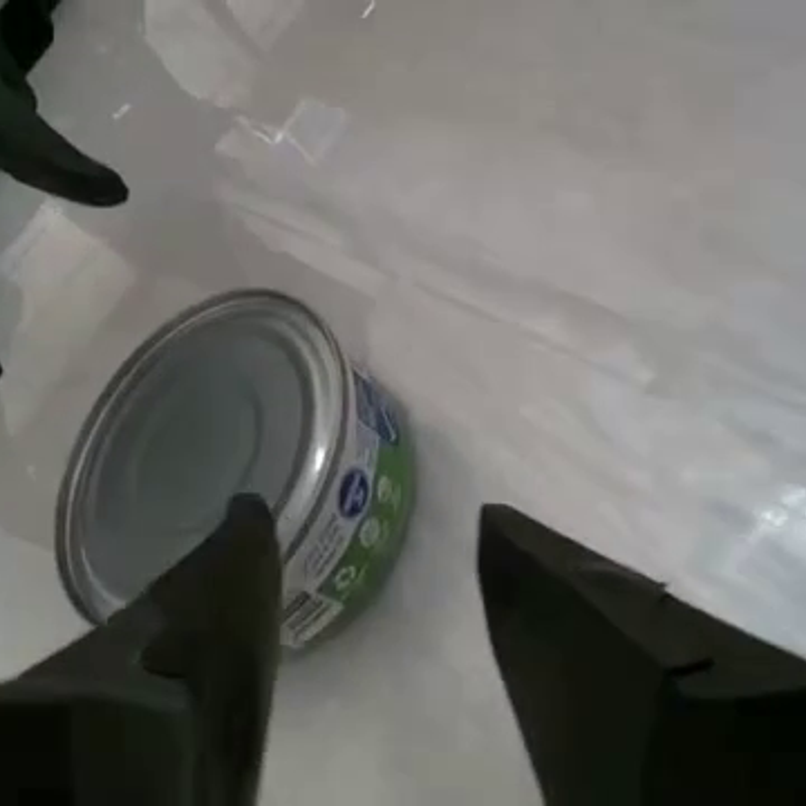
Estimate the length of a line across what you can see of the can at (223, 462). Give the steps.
True size ≈ 8.4 cm
Edges: (77, 443), (412, 487)
Apparent size = √((412 - 77)² + (487 - 443)²) = 338 px
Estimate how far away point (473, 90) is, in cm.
21.7
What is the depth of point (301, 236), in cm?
23.5
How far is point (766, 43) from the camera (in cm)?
16.4
